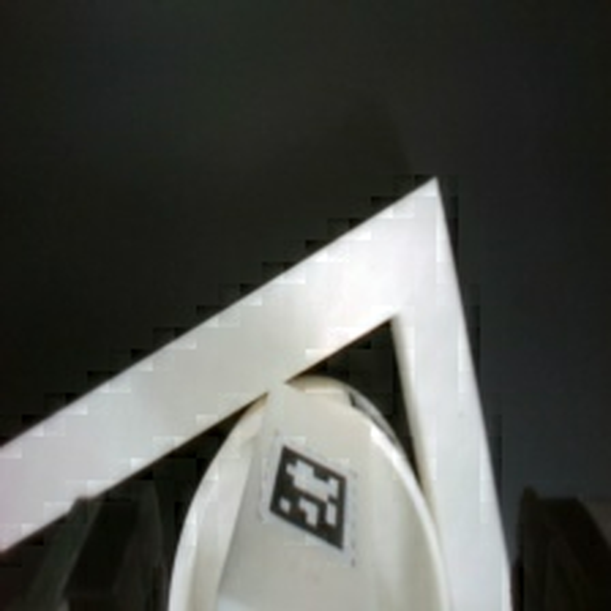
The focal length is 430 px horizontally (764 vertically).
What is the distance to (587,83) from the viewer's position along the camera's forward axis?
173mm

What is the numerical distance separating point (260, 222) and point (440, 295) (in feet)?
0.245

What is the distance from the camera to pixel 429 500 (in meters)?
0.153

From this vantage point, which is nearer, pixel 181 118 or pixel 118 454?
pixel 118 454

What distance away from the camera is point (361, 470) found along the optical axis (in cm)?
13.3

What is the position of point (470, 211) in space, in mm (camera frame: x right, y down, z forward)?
(66, -21, 176)

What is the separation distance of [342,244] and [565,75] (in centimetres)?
10.3

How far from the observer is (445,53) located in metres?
0.175

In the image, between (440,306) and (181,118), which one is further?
(181,118)

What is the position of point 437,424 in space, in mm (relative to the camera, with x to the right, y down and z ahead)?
(44, 24, 149)

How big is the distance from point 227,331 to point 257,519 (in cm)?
5.3

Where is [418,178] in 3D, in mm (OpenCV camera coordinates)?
(45, -28, 177)

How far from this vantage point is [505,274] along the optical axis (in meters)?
0.177

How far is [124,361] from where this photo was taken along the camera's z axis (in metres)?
0.183

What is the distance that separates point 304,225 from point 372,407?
0.167 feet

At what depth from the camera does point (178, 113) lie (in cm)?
18.0

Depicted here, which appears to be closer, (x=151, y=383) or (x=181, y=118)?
(x=151, y=383)

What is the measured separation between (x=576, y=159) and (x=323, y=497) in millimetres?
133

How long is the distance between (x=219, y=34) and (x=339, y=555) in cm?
12.9

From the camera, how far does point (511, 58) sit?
0.174 meters

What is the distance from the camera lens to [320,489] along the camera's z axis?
0.121 metres
